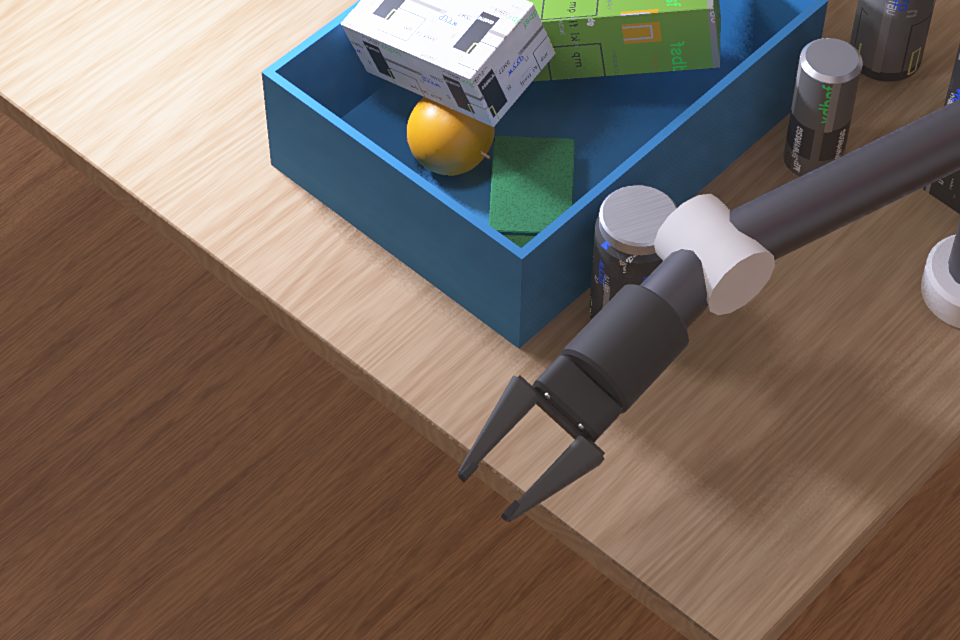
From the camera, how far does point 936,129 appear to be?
5.698 ft

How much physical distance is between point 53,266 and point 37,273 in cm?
2.3

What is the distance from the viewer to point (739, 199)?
6.518 ft

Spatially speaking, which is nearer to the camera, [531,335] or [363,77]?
[531,335]

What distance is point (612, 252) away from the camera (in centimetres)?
180.0

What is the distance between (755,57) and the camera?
192.6cm

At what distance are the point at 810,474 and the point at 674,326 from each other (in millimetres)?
204

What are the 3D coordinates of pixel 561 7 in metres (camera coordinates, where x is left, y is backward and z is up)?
(-0.072, -1.974, 0.275)

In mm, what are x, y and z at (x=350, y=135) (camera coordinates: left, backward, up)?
(108, -1869, 154)

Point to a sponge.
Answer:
(530, 185)

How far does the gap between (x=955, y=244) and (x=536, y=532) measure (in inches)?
36.81

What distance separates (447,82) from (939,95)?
1.588 ft

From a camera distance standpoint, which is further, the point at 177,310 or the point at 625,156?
the point at 177,310

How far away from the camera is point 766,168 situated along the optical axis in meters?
2.009

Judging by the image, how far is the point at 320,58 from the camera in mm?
1956

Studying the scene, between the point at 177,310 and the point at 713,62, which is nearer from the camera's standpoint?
the point at 713,62

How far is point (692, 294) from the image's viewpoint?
1.714 meters

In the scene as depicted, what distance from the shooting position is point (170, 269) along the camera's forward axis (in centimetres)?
292.6
